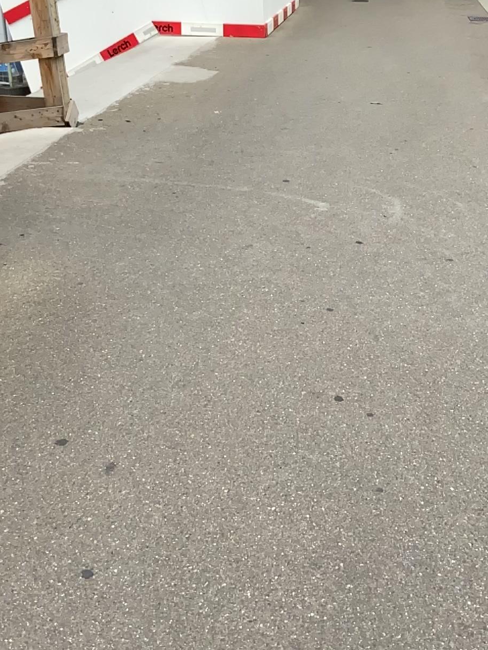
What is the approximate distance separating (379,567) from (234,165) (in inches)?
130

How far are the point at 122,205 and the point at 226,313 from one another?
1.39 m

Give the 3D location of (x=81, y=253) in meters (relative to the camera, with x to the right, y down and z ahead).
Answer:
(-0.70, -0.31, 3.70)

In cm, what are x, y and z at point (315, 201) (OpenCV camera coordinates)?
(36, -63, 432)

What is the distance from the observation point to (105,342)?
2.96 meters

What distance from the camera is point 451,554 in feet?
6.53

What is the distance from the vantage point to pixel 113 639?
70.4 inches

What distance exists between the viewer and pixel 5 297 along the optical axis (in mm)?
3284

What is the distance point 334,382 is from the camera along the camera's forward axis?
2699 mm

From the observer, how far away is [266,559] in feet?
6.54

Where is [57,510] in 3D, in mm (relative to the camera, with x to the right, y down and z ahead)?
(-457, 456, 2157)

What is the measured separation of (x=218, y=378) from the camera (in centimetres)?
273

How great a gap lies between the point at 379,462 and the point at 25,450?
0.97 meters

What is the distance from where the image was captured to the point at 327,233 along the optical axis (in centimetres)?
391

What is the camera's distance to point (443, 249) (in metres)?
3.71
